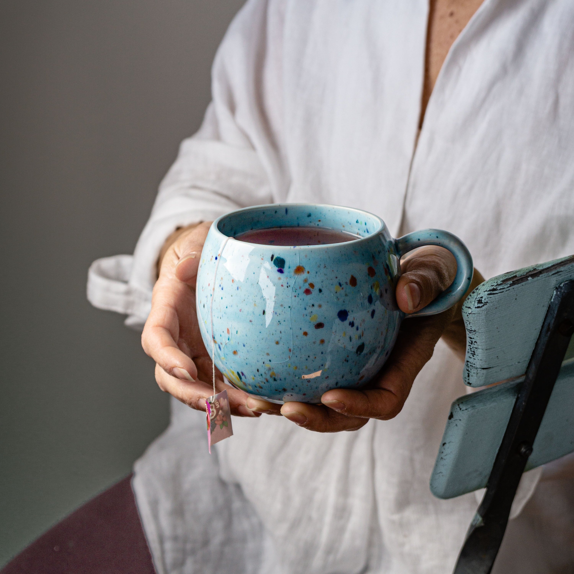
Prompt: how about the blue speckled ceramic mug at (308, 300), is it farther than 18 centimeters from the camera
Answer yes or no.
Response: Yes

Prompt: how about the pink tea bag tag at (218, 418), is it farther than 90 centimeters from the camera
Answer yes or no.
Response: No

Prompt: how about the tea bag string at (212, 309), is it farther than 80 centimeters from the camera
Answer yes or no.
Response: No

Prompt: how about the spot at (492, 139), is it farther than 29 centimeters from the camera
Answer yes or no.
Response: Yes

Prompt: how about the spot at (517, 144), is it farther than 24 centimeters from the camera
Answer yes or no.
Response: Yes

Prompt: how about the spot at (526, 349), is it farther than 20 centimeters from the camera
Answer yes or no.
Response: Yes

